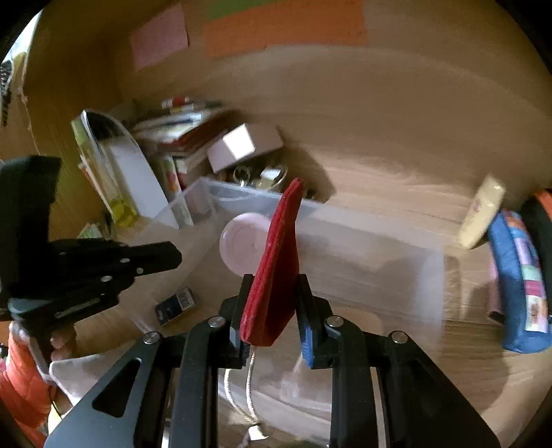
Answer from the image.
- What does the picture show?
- A black gripper holds a dark red item above a clear plastic bin on a wooden surface.
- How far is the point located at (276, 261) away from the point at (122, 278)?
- Best guess: 10.7cm.
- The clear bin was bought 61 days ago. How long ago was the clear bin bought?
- 61 days ago
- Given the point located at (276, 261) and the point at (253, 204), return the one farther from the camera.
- The point at (253, 204) is more distant.
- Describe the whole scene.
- A clear plastic bin with a few items inside sits on a wooden surface, and a gripper holds something dark red over it. Books, a small white box and other items lie around the bin, with a blue patterned item on the right. A hand and part of an orange-red sleeve are visible at the lower left.
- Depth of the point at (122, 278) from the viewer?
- 11.2cm from the camera.
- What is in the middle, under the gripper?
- A clear plastic bin
